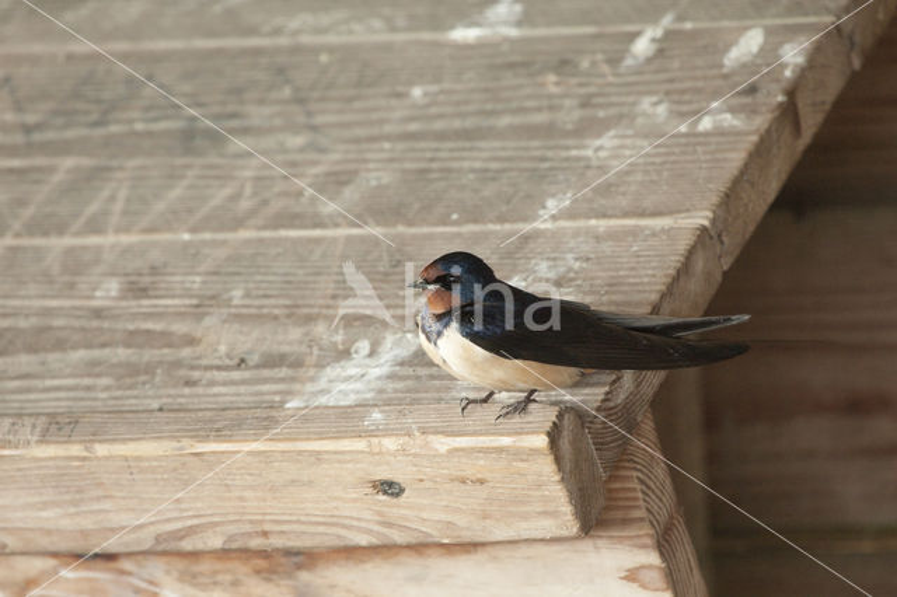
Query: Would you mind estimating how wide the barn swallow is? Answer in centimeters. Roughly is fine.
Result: 5
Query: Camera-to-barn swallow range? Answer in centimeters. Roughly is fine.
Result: 80
